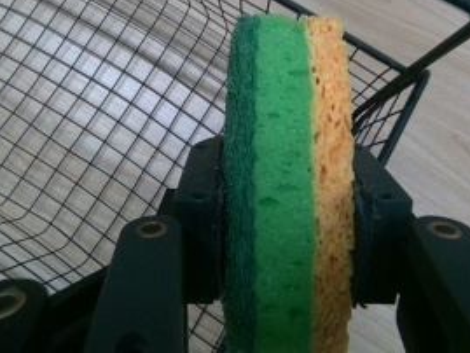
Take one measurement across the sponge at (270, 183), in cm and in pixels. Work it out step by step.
True size ≈ 2.5 cm
Edge pixels: (226, 183), (350, 183)
Size in pixels = 350 - 226 = 124 px
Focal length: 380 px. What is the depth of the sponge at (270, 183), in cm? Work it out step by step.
Depth = focal length * true size / size in pixels = 380 * 2.5 / 124 = 7.7 cm
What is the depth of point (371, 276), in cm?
7.6
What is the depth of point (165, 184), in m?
0.199
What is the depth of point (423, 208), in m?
0.201
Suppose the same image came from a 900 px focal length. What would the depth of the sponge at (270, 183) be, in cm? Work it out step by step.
Depth = focal length * true size / size in pixels = 900 * 2.5 / 124 = 18.1 cm
